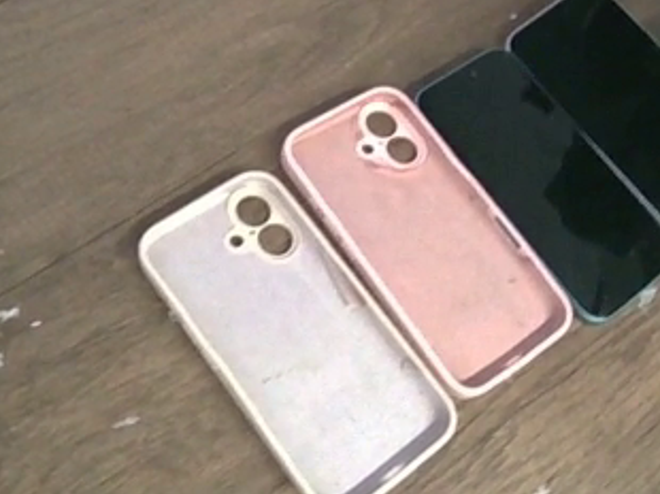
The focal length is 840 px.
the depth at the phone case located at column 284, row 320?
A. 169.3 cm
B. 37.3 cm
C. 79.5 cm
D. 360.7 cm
B.
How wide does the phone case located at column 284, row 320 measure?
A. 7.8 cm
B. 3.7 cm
A.
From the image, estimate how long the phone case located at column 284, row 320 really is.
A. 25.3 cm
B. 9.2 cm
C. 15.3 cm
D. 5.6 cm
C.
